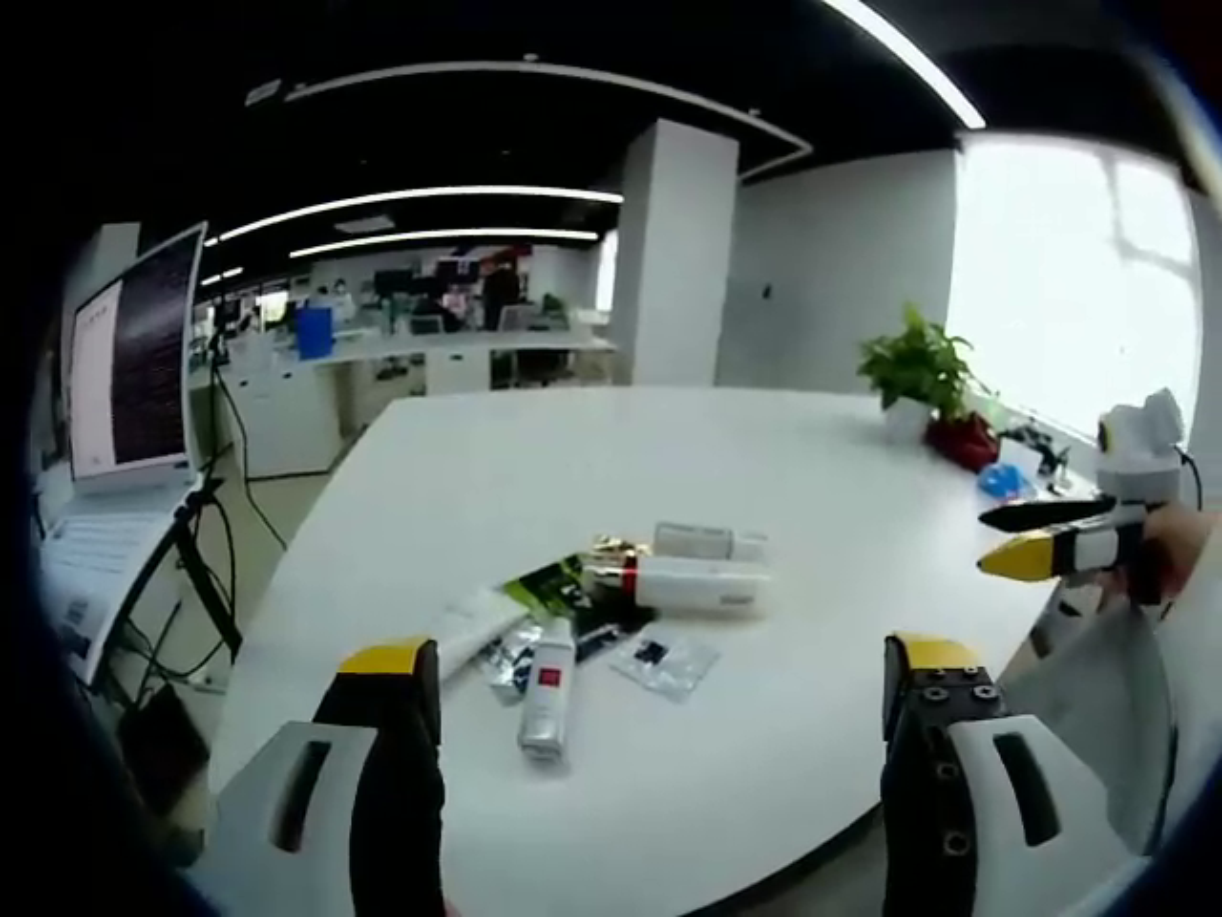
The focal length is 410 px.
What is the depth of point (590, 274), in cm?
539.1
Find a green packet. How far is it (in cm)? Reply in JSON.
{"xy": [562, 583], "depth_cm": 36.5}
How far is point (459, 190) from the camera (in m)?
3.400
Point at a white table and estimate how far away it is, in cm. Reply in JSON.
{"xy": [573, 449], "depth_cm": 70.1}
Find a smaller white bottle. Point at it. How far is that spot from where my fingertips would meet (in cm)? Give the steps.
Where the fingertips would meet: at (642, 627), depth ≈ 12.4 cm
Smaller white bottle: at (709, 543), depth ≈ 42.1 cm
Forward = object depth - fingertip depth = 42.1 - 12.4 = 29.7 cm
Right of the fingertips ≈ 6.4 cm
Down from the fingertips ≈ 2.6 cm
Distance = √(forward² + right² + down²) = √(29.7² + 6.4² + 2.6²) = 30.5 cm
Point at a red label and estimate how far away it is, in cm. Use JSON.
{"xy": [548, 679], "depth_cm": 23.4}
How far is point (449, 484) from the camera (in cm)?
53.5
